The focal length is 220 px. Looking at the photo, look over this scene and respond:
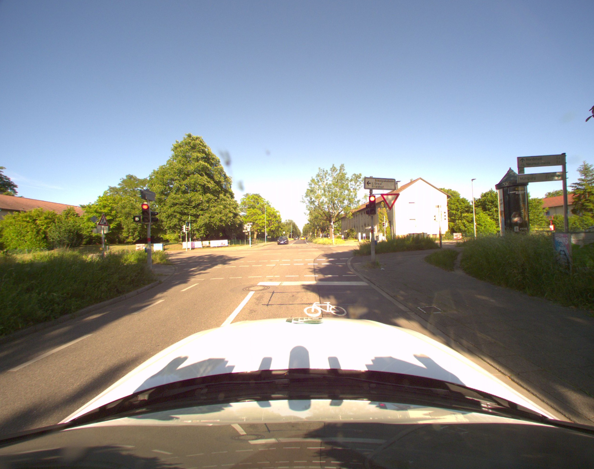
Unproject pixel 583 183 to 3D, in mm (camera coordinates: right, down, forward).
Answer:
(46315, -8124, 36466)

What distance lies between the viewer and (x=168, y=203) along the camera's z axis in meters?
28.5

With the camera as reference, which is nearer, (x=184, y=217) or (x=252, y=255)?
(x=252, y=255)

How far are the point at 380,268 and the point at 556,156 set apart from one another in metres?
5.73

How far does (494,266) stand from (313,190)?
3465cm

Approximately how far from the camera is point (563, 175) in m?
5.19

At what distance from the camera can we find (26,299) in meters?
3.96

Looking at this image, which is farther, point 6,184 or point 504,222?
point 6,184

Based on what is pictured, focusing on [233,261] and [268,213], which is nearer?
[233,261]

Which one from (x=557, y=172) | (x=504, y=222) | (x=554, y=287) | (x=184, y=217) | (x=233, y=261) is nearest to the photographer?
(x=554, y=287)

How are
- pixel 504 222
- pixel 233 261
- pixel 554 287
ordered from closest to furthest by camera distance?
pixel 554 287, pixel 233 261, pixel 504 222

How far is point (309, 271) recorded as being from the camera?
9.03m

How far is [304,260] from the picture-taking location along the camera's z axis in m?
12.8

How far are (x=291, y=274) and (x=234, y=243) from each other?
1132 inches

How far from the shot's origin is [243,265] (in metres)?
11.8

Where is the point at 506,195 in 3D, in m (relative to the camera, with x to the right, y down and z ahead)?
(14.44, -2.59, 15.64)

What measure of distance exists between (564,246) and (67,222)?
5350 centimetres

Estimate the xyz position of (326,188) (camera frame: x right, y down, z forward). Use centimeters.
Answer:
(379, -666, 3319)

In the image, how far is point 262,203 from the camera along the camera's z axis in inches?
2165

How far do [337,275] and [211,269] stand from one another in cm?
624

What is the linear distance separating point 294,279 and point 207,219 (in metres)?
24.4

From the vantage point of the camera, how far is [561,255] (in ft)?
16.3

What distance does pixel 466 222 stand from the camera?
34251 mm
